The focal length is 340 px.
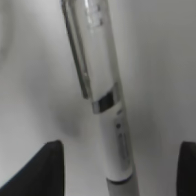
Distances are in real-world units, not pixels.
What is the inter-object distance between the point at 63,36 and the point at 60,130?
42mm

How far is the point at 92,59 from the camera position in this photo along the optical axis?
0.407ft

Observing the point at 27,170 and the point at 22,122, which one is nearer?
the point at 27,170

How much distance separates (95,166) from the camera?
154 mm

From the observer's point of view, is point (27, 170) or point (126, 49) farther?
point (126, 49)

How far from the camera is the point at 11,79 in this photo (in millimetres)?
140

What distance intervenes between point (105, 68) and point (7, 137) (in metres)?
0.06

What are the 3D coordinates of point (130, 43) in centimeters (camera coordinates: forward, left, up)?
(12.8, -1.2, 2.1)

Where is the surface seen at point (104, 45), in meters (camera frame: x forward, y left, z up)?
(0.123, -0.002, 0.019)

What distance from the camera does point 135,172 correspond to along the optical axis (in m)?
0.15

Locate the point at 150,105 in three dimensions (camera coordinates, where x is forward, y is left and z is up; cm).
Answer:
(13.9, -2.2, -0.3)

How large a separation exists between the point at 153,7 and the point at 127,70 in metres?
0.03

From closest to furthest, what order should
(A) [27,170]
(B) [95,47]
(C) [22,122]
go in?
1. (A) [27,170]
2. (B) [95,47]
3. (C) [22,122]

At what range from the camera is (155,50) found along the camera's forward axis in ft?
0.42

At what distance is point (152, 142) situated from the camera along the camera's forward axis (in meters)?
0.15

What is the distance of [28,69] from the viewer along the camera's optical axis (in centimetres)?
13.7

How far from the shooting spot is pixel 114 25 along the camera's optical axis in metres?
0.13

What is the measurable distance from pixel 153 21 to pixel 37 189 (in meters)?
0.07

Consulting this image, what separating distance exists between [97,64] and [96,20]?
16 mm

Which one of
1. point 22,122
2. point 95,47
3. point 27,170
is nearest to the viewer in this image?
point 27,170

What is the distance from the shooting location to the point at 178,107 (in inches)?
5.43

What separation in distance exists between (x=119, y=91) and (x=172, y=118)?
0.03 m

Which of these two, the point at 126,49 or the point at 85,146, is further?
the point at 85,146
